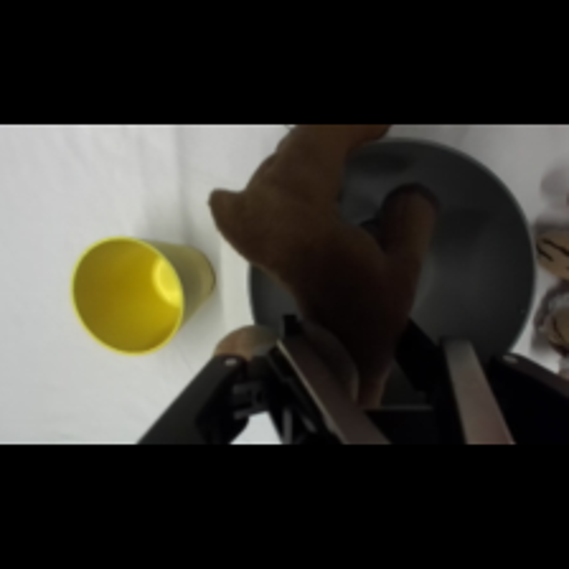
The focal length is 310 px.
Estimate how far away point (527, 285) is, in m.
0.192
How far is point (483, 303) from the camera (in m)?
0.216
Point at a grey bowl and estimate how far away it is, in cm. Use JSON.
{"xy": [488, 242], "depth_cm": 20.8}
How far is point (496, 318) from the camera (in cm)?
20.7
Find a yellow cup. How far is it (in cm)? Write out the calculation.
Pixel: (128, 295)
Endpoints: (133, 355), (149, 241)
Size in pixels = √((149 − 133)² + (355 − 241)²) = 115 px
True size ≈ 9.1 cm
Distance = focal length × true size / size in pixels = 310 × 9.1 / 115 = 24.5 cm
